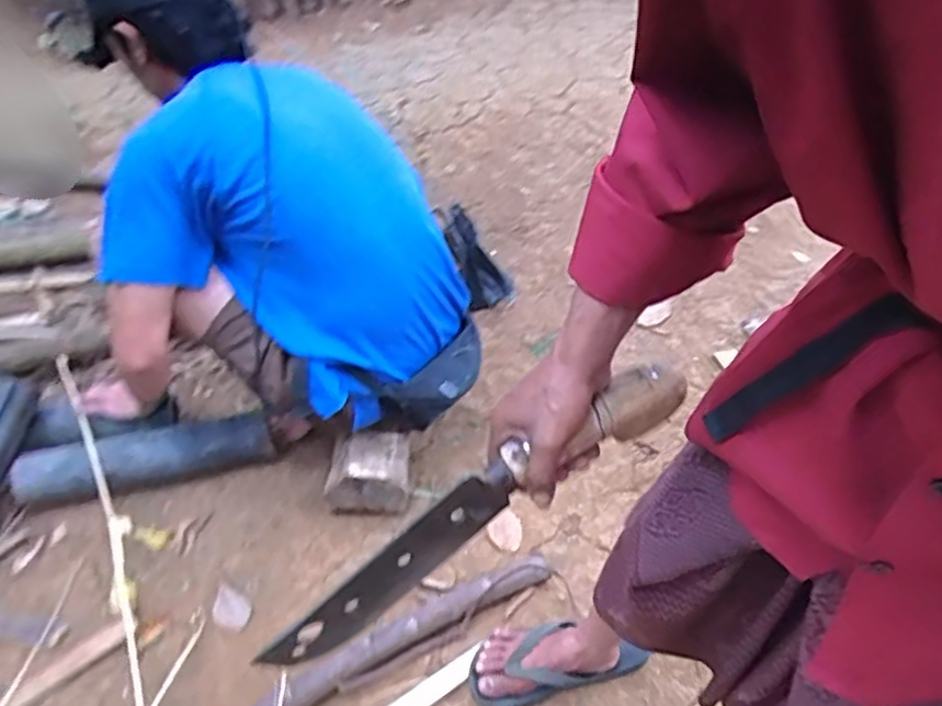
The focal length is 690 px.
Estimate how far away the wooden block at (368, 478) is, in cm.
119.1
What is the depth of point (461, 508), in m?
0.51
